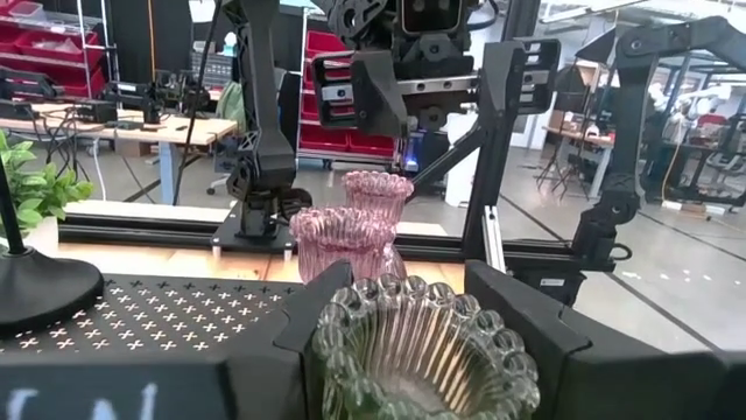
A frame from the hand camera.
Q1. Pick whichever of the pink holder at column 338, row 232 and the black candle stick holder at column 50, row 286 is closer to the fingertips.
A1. pink holder

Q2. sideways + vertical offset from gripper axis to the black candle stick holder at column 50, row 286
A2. 0.187 m left, then 0.051 m down

